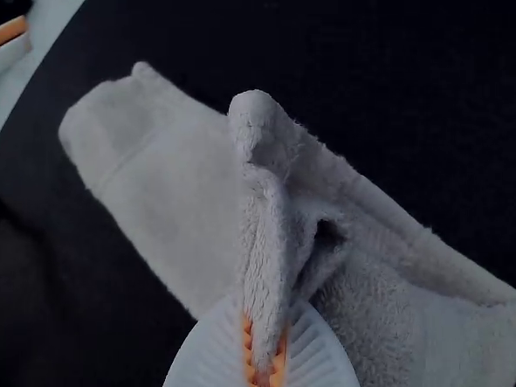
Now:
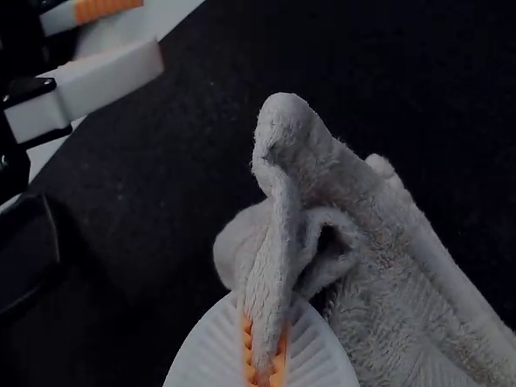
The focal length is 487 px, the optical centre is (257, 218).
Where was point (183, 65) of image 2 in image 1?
[55, 73]
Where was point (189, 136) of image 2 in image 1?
[62, 111]
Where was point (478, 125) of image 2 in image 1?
[213, 28]
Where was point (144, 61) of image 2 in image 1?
[12, 43]
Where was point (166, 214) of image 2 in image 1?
[52, 160]
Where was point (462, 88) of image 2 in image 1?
[205, 13]
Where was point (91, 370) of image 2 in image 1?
[21, 282]
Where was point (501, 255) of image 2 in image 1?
[227, 85]
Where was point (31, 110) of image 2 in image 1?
out of view
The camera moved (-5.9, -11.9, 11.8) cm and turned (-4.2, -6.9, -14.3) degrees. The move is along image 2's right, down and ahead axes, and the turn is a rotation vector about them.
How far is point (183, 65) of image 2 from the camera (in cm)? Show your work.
Match in image 1: (55, 73)
Lens distortion: too large to triangulate
Estimated depth ~ 35.9 cm
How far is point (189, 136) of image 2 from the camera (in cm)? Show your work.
Match in image 1: (62, 111)
Lens distortion: too large to triangulate
Estimated depth ~ 31.4 cm
